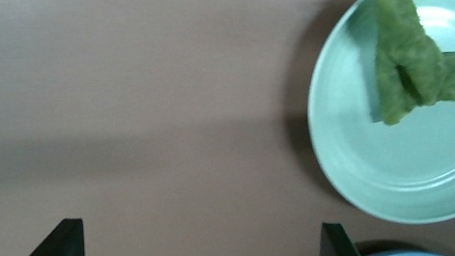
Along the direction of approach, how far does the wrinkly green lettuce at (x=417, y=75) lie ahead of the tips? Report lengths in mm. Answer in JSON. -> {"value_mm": 127}
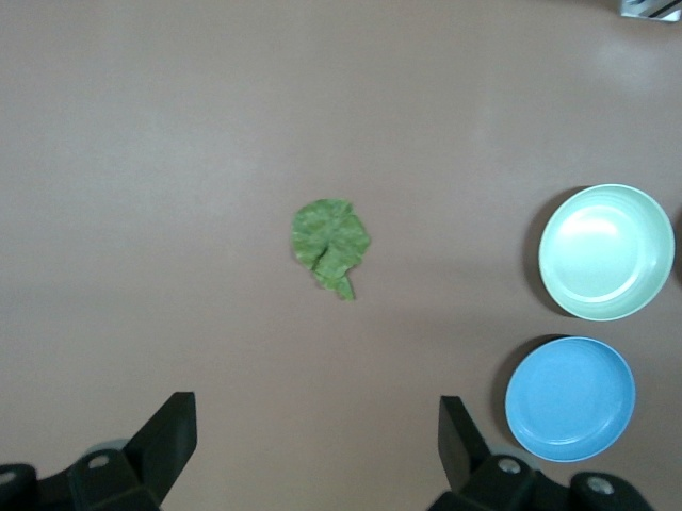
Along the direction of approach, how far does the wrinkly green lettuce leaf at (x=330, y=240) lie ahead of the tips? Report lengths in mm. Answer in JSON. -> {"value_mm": 434}
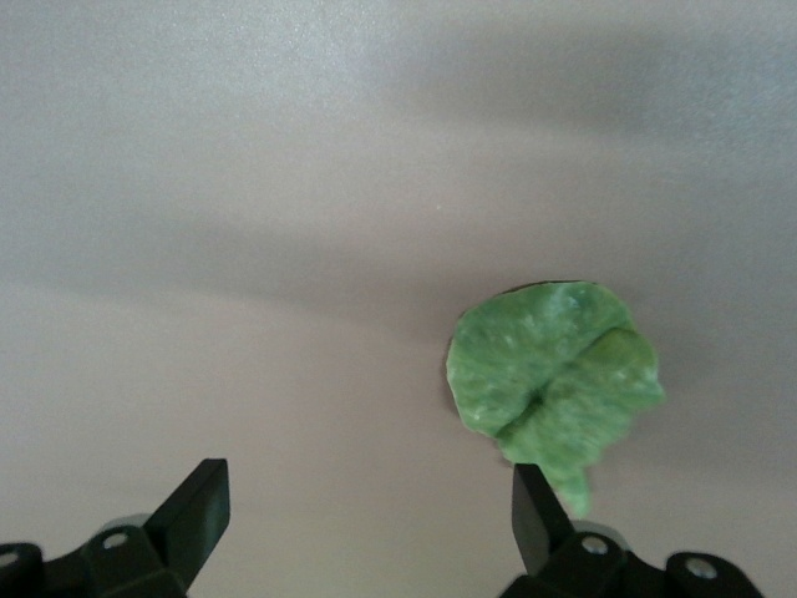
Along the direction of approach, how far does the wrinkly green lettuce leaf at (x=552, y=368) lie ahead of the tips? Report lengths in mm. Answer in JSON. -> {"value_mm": 101}
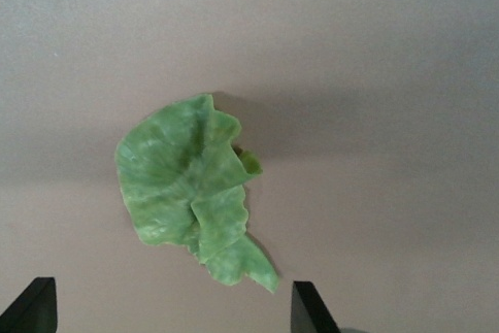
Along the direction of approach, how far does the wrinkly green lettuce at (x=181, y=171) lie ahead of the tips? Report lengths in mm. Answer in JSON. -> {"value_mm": 83}
